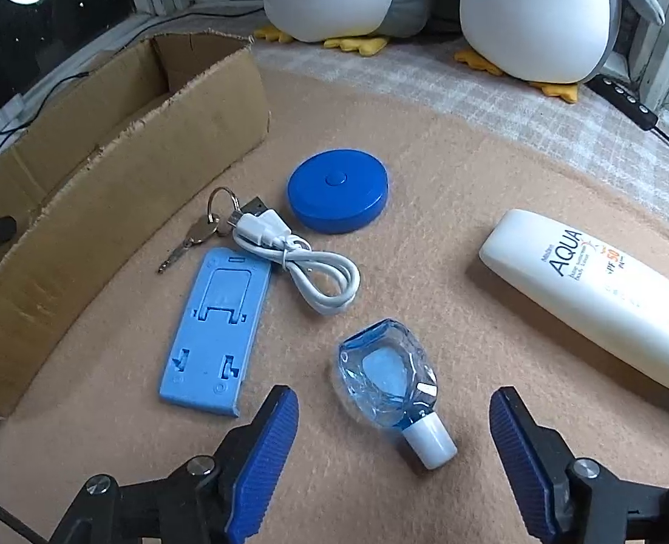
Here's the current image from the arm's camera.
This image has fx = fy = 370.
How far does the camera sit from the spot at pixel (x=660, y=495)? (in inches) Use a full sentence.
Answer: The estimated depth of the spot at pixel (x=660, y=495) from the camera is 2.0 inches.
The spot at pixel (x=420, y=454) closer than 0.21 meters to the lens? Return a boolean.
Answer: true
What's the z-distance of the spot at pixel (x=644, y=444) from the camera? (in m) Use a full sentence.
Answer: The range from the camera to the spot at pixel (x=644, y=444) is 0.102 meters.
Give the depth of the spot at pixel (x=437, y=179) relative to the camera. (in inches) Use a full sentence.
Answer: From the viewpoint of this photo, the spot at pixel (x=437, y=179) is 7.5 inches away.
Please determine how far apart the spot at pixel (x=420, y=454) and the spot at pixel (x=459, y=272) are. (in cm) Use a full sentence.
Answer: The actual distance between the spot at pixel (x=420, y=454) and the spot at pixel (x=459, y=272) is close to 8.1 centimeters.
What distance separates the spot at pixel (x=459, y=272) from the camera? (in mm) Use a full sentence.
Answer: The camera is separated from the spot at pixel (x=459, y=272) by 159 millimeters.
